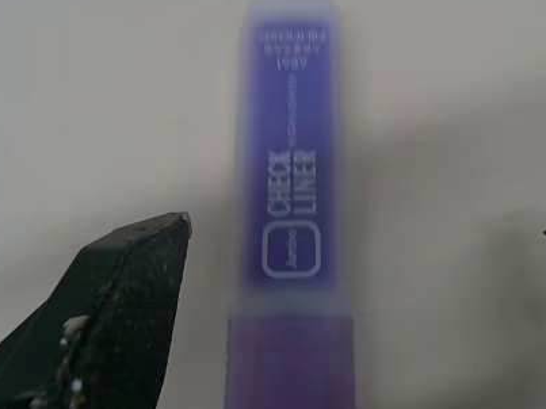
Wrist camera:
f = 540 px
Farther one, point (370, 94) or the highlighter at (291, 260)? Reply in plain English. As for point (370, 94) and the highlighter at (291, 260), the farther away is point (370, 94).
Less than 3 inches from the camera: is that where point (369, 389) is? No.
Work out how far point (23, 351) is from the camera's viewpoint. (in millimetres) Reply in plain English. Point (23, 351) lies at roughly 65 millimetres from the camera.
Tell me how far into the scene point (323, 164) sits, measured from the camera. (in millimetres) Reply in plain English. The z-distance from the camera to point (323, 164) is 118 millimetres.
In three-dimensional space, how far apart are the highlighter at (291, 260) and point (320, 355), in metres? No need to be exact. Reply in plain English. From the highlighter at (291, 260) to point (320, 355) it is 0.02 metres.
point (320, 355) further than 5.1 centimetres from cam Yes.
